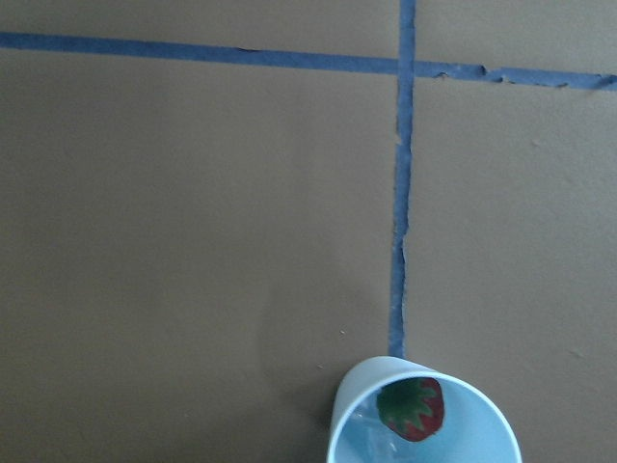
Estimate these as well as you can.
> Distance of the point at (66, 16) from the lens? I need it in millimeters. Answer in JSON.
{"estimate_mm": 270}
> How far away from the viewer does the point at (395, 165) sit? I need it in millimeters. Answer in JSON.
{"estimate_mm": 268}
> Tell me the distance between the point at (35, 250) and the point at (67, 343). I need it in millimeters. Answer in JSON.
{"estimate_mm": 58}
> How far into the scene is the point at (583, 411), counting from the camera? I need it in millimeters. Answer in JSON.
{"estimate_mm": 260}
